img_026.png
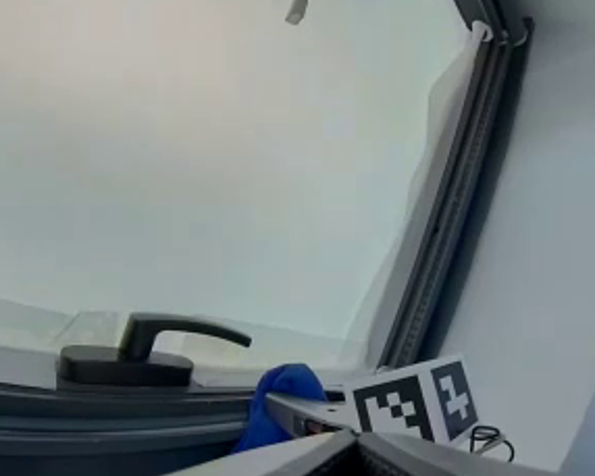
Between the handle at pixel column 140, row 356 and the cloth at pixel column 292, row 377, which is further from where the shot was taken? cloth
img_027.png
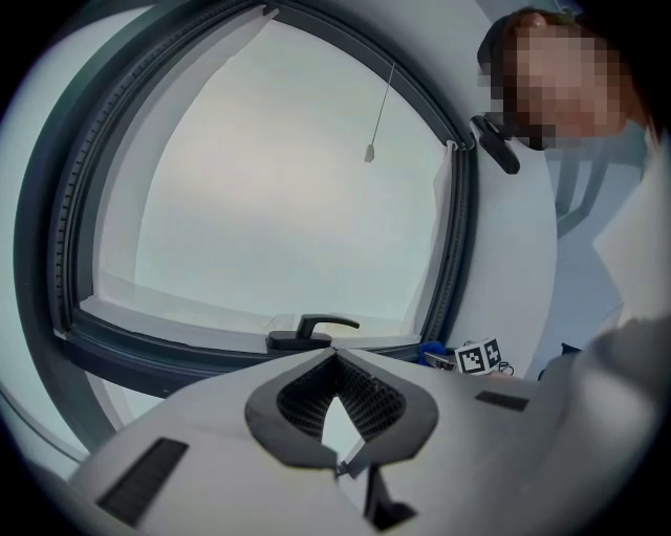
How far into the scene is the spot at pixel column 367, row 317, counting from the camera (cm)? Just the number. 36.8
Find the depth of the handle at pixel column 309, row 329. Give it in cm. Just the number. 26.1
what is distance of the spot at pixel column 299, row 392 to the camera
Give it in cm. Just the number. 6.8
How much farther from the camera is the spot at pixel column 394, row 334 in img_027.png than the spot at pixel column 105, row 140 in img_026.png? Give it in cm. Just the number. 19.3
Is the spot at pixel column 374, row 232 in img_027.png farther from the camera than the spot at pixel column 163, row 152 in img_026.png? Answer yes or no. Yes
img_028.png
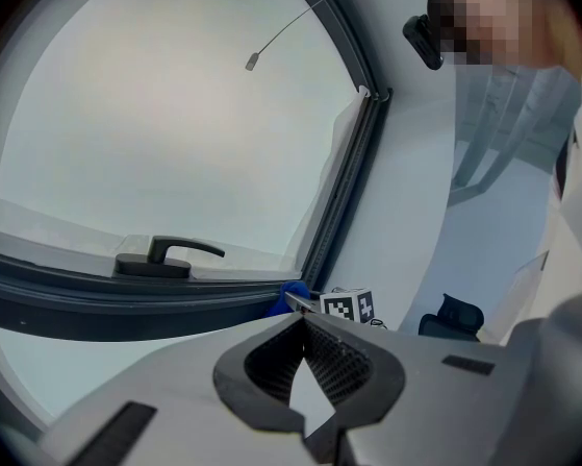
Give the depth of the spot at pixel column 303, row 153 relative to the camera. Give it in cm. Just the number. 37.9
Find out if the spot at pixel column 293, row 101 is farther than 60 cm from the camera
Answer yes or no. No
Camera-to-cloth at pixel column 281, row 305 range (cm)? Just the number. 36.2
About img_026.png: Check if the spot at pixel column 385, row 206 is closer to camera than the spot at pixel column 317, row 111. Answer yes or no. No
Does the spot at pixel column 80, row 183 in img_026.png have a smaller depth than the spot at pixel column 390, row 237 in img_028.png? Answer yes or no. Yes
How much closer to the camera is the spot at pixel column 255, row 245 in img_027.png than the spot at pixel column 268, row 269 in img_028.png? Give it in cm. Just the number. 19.7
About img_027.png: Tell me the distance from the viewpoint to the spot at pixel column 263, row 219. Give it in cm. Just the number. 22.9
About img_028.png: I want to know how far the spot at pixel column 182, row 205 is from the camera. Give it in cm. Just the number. 23.2
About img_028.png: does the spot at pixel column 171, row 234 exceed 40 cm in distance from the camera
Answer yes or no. No
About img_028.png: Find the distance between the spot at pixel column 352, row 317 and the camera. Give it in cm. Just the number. 22.7
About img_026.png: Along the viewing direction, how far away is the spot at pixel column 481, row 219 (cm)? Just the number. 49.6
